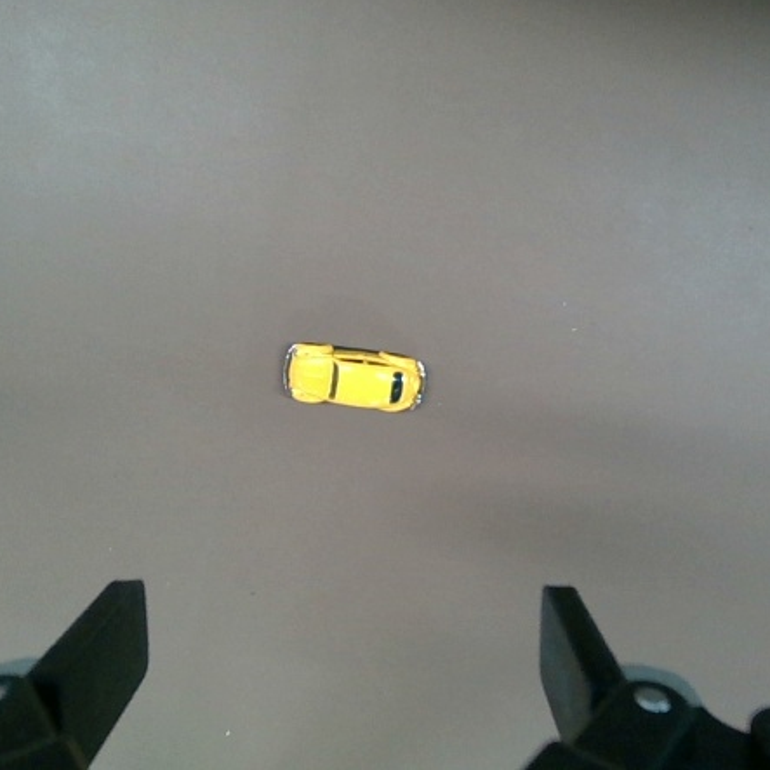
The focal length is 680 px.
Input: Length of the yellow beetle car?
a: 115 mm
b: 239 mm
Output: a
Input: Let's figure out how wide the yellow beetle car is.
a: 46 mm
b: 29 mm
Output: a
